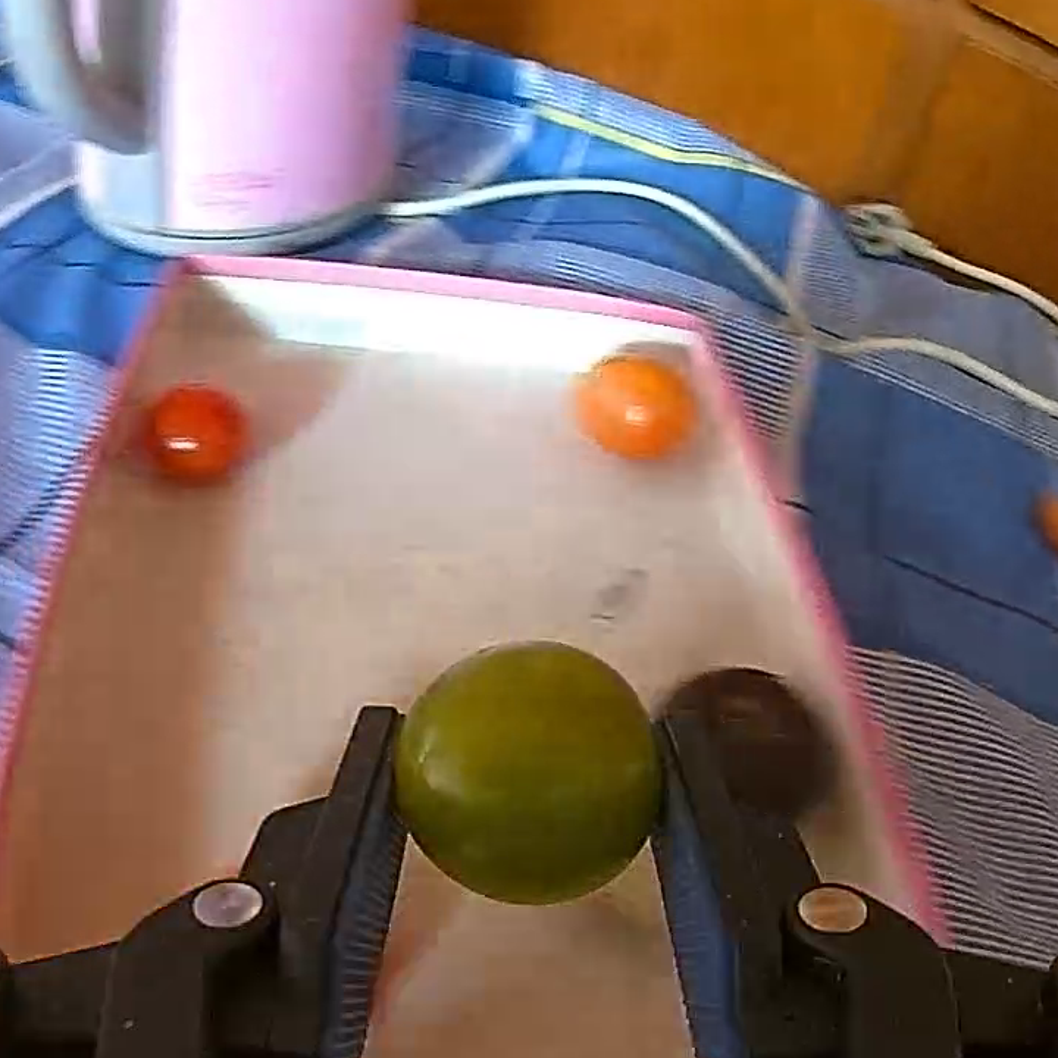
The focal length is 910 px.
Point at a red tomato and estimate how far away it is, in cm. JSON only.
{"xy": [194, 432], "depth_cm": 23.8}
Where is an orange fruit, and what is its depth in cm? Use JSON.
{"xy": [638, 403], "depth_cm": 28.4}
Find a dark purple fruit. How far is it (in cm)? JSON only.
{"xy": [753, 738], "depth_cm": 20.0}
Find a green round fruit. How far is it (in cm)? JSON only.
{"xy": [529, 775], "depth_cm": 9.9}
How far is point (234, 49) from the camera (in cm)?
28.2
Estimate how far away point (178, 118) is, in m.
0.293
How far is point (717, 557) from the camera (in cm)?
27.4
